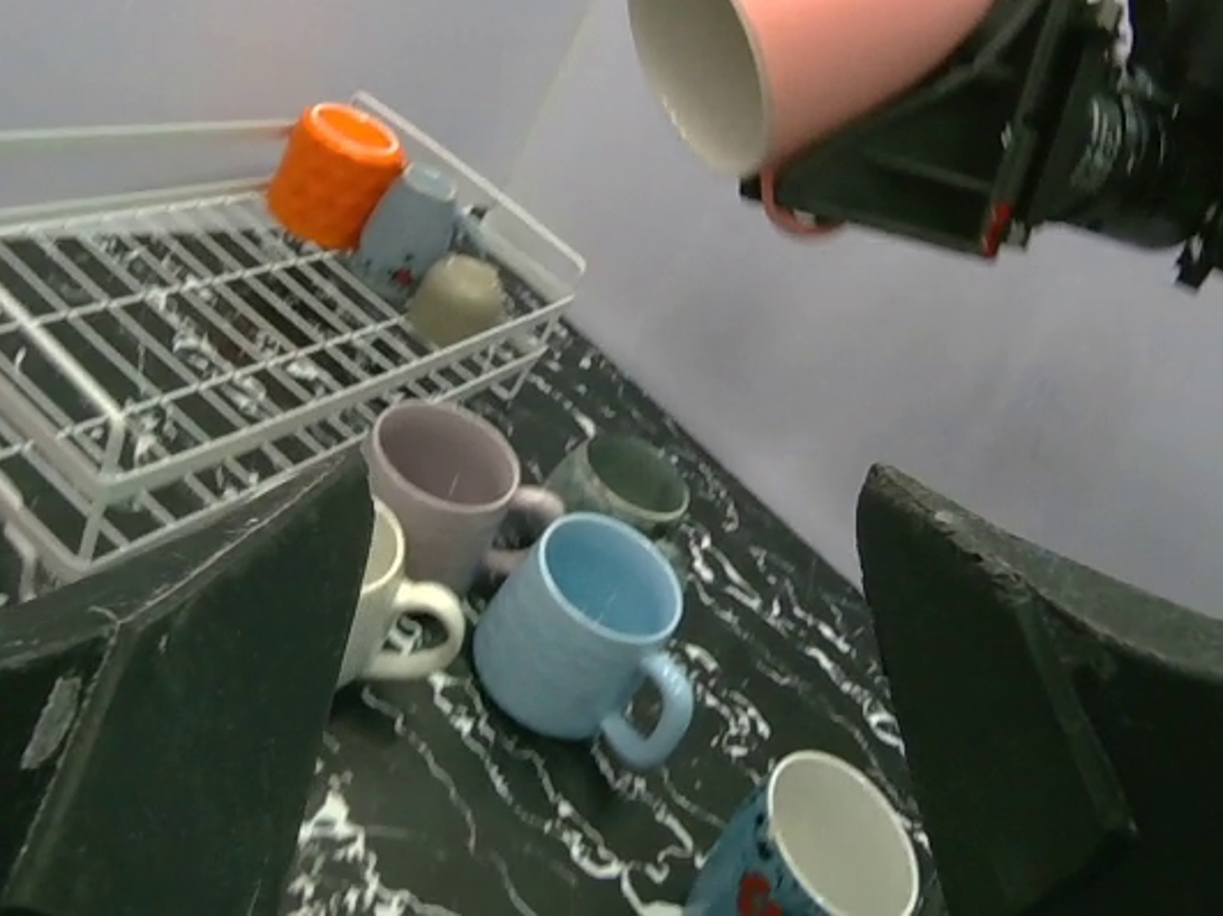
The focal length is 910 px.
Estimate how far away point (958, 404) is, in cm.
73.4
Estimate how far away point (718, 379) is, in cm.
85.7
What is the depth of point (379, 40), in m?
0.78
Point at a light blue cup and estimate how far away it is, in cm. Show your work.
Position in the image: (573, 633)
Endpoints: (552, 737), (649, 543)
Apparent size = sqrt((649 - 552)^2 + (737 - 543)^2) = 217 px
True size ≈ 12.1 cm
Depth = focal length * true size / apparent size = 910 * 12.1 / 217 = 50.7 cm
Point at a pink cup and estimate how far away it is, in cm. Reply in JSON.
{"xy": [792, 3], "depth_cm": 26.1}
